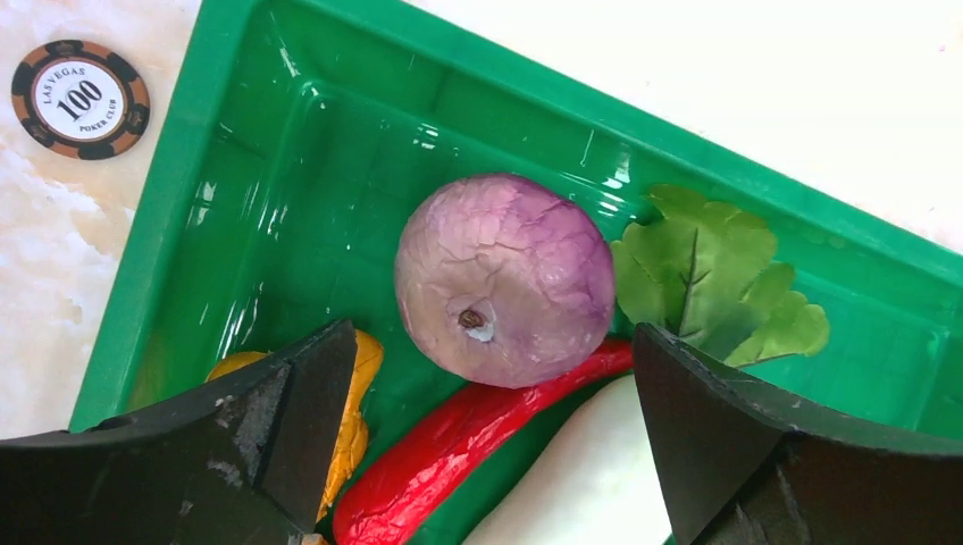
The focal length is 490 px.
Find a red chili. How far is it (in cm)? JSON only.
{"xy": [390, 502], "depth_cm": 17.5}
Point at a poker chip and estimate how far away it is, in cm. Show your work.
Pixel: (78, 90)
Edge pixels: (80, 41), (80, 158)
Apparent size = 158 − 41 = 117 px
True size ≈ 4.0 cm
Distance = focal length × true size / apparent size = 490 × 4.0 / 117 = 16.8 cm
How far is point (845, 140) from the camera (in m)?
0.238
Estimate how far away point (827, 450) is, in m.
0.063
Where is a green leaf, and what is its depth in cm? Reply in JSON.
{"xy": [703, 284], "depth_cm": 19.6}
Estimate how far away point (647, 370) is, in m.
0.134
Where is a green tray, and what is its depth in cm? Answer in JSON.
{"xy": [345, 105], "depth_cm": 18.5}
